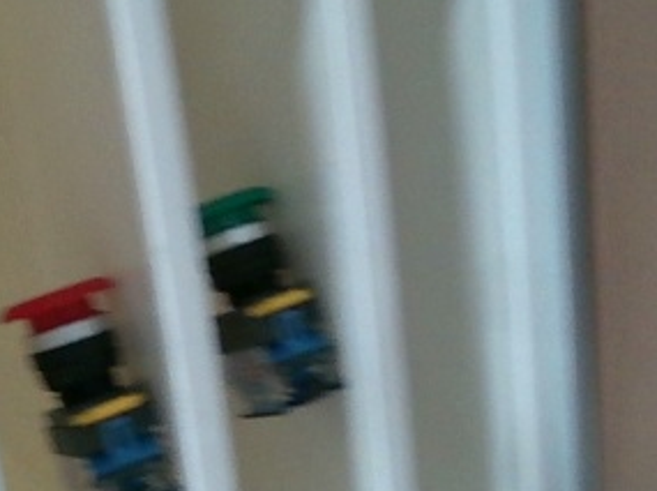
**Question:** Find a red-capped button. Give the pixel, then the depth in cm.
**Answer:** (91, 399), 27.9 cm

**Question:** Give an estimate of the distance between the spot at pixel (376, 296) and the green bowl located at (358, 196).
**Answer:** I don't see any green bowl in this image.

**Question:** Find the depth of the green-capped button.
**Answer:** Maybe 30.1 cm.

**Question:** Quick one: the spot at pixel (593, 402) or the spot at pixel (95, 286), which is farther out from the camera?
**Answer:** The spot at pixel (593, 402).

